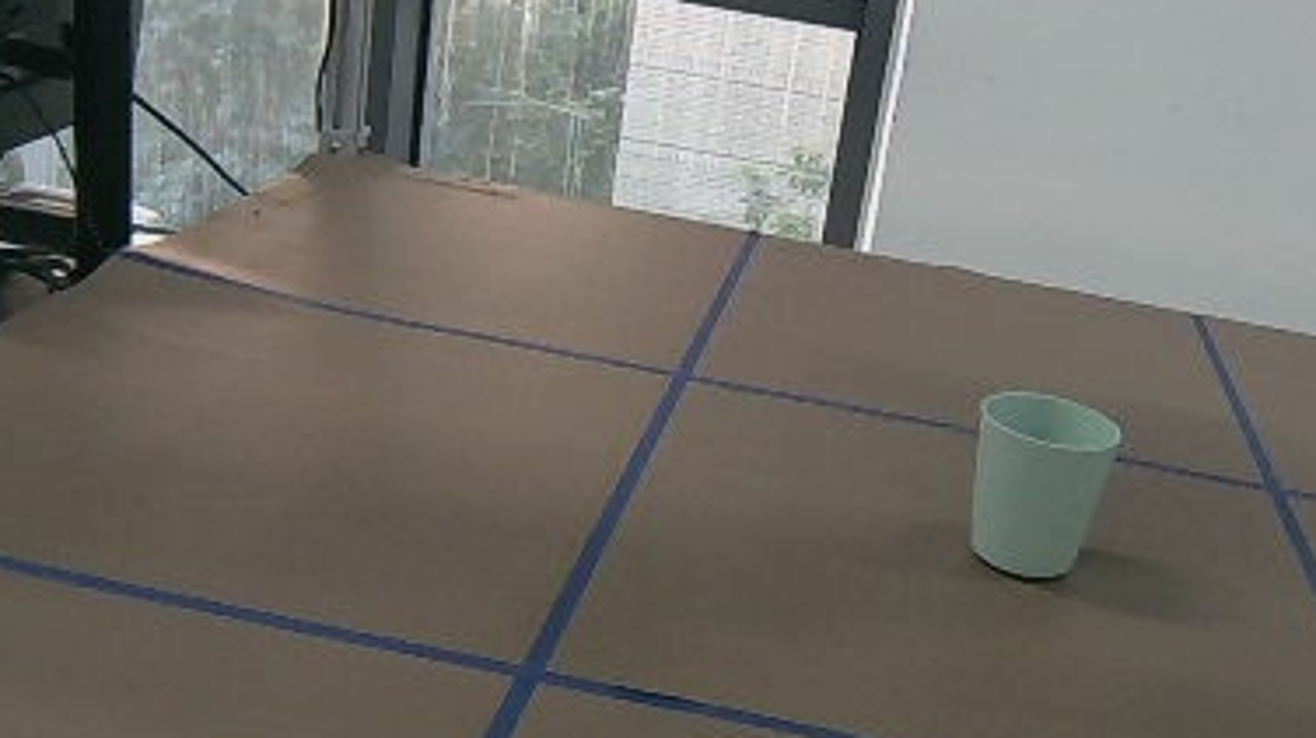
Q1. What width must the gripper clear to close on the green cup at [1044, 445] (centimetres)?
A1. Around 6.7 cm, I'd say.

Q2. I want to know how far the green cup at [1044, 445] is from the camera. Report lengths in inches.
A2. Looks like 33.6 in.

